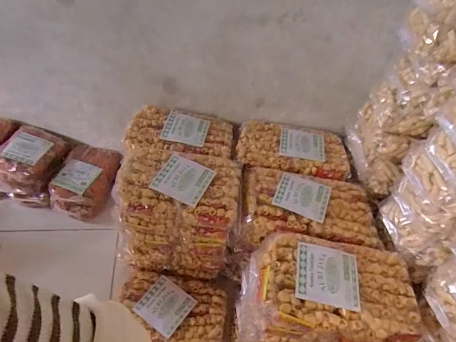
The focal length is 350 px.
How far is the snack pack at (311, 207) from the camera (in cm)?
72.4
